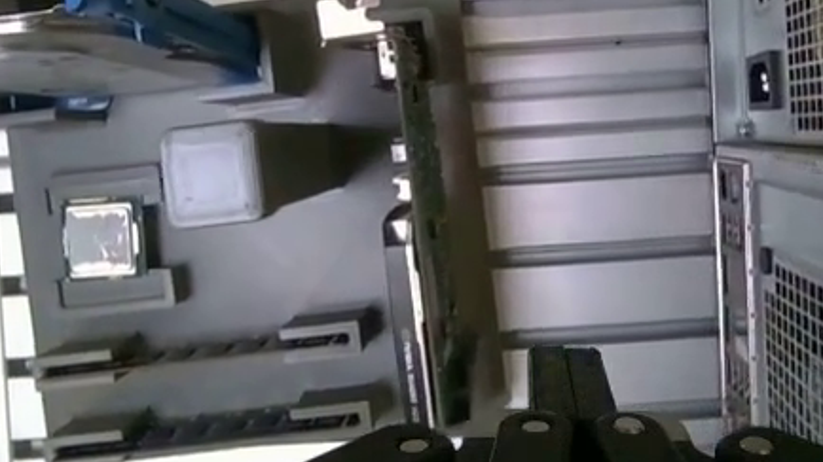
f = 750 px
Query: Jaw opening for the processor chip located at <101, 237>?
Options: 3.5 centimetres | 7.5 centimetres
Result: 3.5 centimetres
